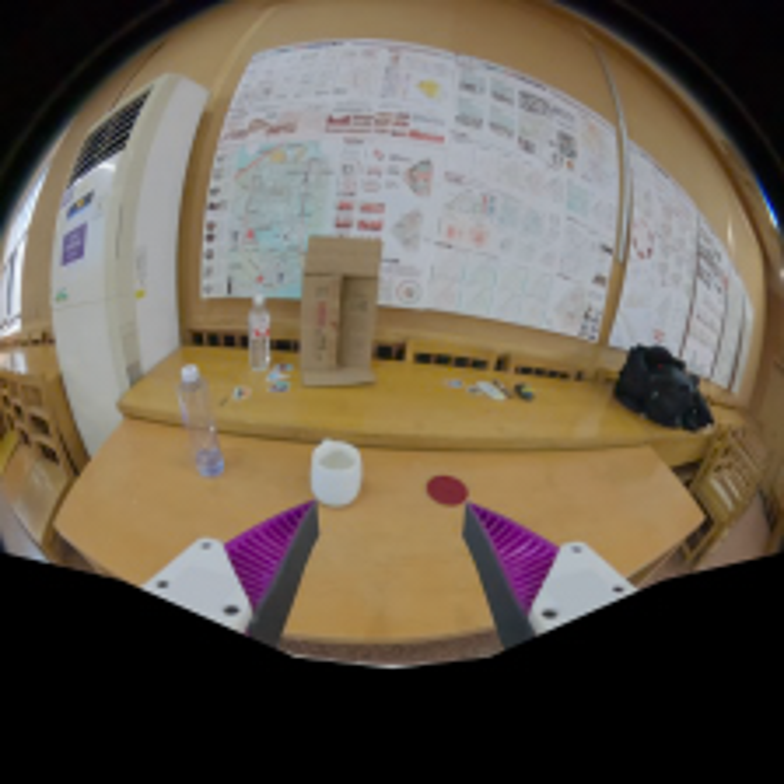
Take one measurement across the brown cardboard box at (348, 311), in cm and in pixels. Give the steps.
Real size ≈ 21.7 cm
Opposite edges: (302, 311), (376, 311)
Size in pixels = 376 - 302 = 74 px
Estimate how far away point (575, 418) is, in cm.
87.6
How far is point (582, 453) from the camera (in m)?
0.783
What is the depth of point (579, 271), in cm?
101.4
